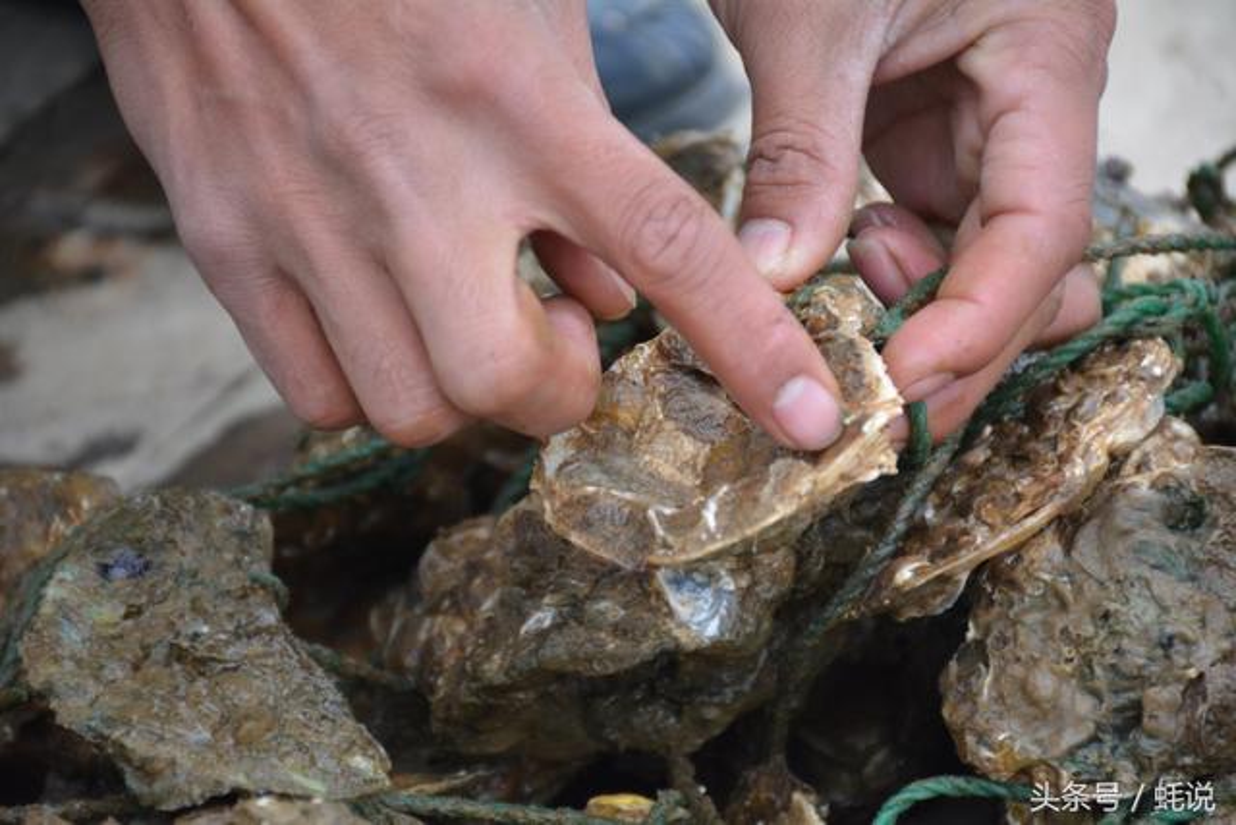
**Question:** At what distance from the camera does the wet shiny shell at pixel (1028, 474) appear (inches)? Just the number.
**Answer:** 17.5

**Question:** How far is the wet shiny shell at pixel (1028, 474) located from the surface at (591, 526) (inches)? Just the number.
**Answer:** 3.5

**Question:** How far away does the brown shell at pixel (1111, 630) sit from the point where this was shot (inches)? Just the number.
**Answer:** 17.0

**Question:** For this image, determine the depth of the surface at (995, 518). Answer in inches. Just the number.
**Answer:** 17.3

